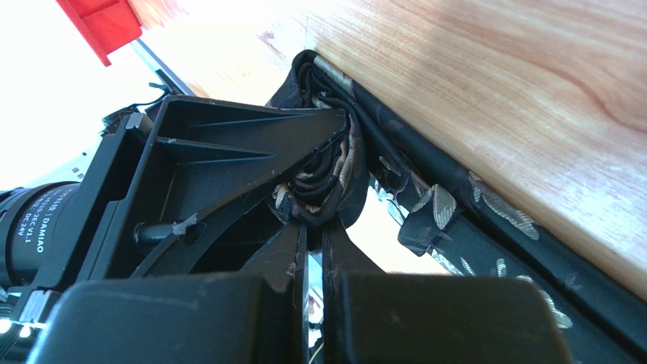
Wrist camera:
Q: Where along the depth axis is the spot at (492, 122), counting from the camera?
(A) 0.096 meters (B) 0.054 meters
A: A
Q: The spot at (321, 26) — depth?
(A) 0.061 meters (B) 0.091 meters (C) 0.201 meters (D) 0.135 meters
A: D
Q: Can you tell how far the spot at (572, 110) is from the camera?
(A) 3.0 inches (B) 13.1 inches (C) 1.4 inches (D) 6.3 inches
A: A
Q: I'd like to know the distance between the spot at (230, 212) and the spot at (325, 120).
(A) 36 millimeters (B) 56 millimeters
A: B
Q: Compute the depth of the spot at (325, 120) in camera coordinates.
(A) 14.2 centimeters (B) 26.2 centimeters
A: A
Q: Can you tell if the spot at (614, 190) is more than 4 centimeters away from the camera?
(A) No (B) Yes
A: B
